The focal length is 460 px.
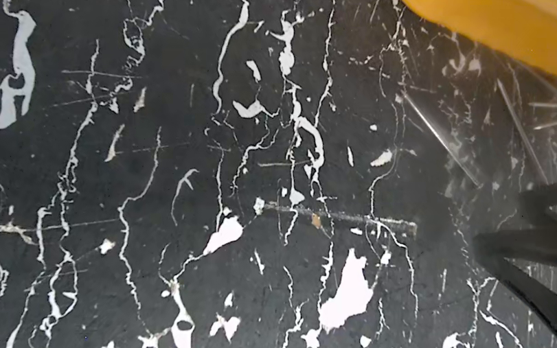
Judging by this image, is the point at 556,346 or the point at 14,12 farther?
the point at 556,346

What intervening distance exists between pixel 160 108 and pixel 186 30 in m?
0.041

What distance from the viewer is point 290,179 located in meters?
0.243

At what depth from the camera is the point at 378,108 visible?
26.5cm

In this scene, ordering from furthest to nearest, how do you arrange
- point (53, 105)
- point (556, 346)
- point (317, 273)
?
point (556, 346)
point (317, 273)
point (53, 105)

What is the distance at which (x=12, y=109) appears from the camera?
0.212 meters

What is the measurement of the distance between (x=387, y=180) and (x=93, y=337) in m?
0.166

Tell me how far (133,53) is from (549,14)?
0.680 ft

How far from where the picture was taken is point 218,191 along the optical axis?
9.15 inches

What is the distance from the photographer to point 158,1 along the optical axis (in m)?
0.238

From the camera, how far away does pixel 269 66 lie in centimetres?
25.0

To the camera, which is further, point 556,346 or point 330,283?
point 556,346

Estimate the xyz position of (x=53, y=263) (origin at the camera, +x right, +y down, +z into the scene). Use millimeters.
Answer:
(-98, 37, 208)

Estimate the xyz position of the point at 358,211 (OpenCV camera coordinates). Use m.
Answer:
(0.045, 0.020, 0.252)

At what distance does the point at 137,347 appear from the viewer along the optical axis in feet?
0.695

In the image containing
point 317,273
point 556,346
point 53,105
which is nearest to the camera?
point 53,105

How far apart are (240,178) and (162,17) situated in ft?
0.279

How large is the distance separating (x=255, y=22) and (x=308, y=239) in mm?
112

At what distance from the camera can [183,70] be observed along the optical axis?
236 mm

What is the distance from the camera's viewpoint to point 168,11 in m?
0.238

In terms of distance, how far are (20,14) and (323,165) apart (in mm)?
159

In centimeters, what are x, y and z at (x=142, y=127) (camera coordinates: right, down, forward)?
(-6.5, -2.1, 22.7)
